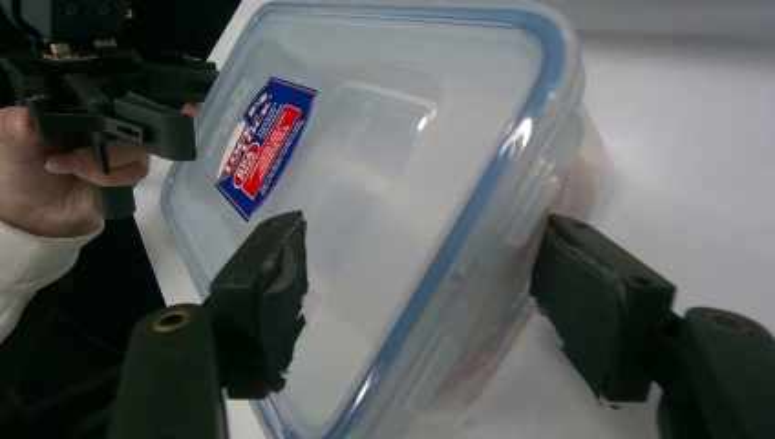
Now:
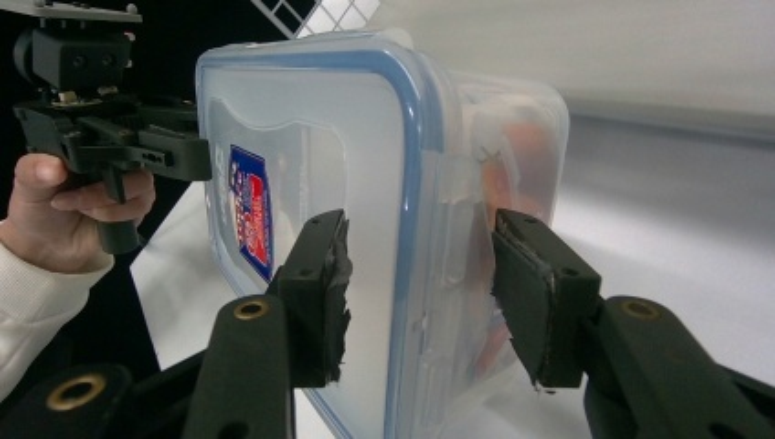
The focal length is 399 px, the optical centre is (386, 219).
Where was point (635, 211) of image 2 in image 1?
[679, 66]
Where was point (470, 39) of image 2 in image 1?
out of view
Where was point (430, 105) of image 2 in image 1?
moved
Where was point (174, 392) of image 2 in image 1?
on the gripper
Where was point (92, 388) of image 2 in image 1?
on the gripper
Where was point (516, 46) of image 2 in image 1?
out of view
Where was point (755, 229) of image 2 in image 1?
out of view
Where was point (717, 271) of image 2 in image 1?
out of view
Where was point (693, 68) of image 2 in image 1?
out of view
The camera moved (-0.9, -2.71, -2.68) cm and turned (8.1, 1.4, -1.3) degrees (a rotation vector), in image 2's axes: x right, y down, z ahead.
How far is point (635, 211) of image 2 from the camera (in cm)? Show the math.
In image 1: (679, 66)
Lens distortion: small
Corrected for the turn = (679, 66) rotated by (-8.1, -1.4, 1.3) degrees = (655, 136)
Shift in y = 136 - 211 = -75 px
Pixels from centre = 136 - 219 = -83 px
Depth = (focal length * move down - pixels from centre * move ahead) / shift = (399 * (-2.71) - (-83) * (-2.68)) / (-75) = (-1081.29 - 222.44) / (-75) = -1303.73 / (-75) = 17.4 cm
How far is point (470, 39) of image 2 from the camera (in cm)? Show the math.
In image 1: out of view, so can't triangulate
Estimated depth ~ 27.8 cm
